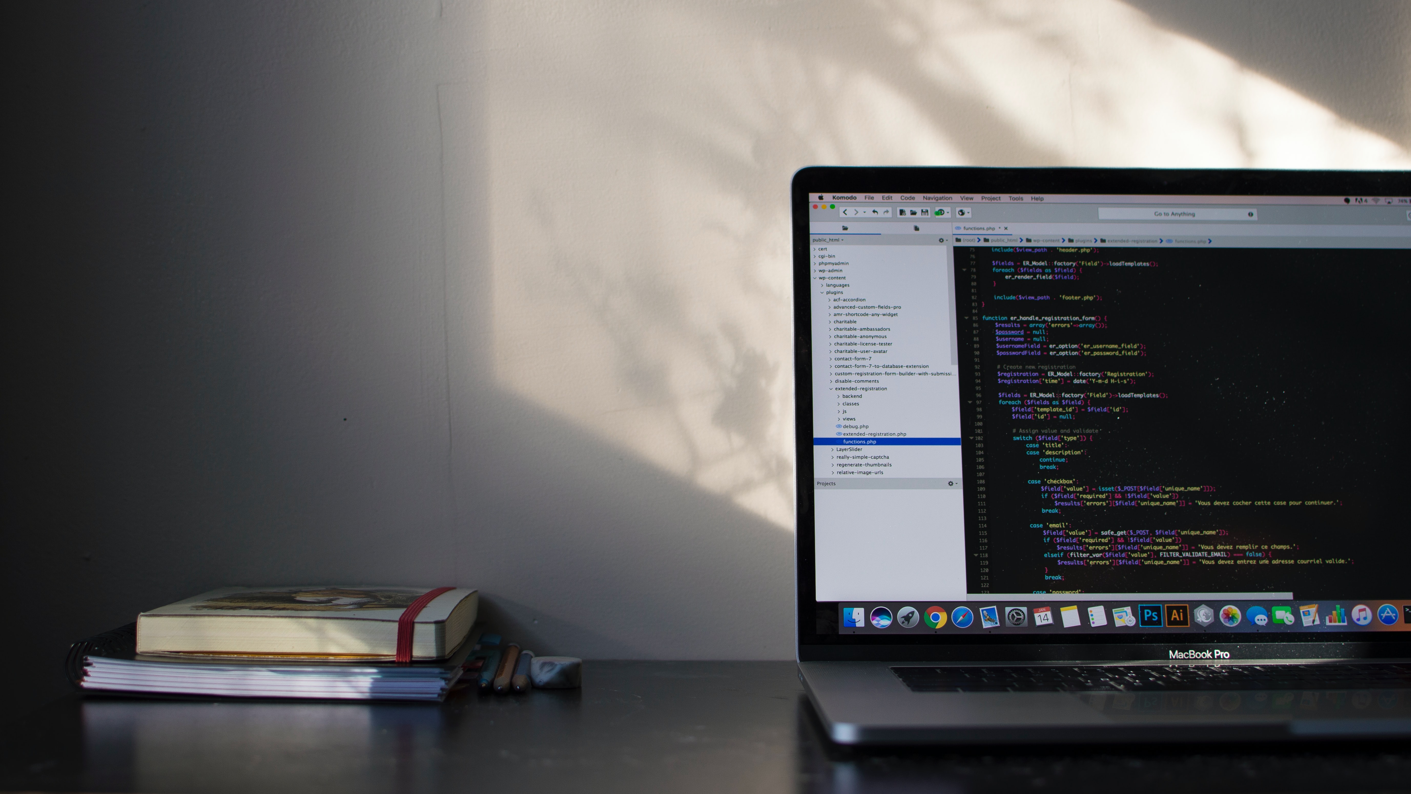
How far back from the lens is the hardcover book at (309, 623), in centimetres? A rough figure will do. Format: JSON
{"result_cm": 41}
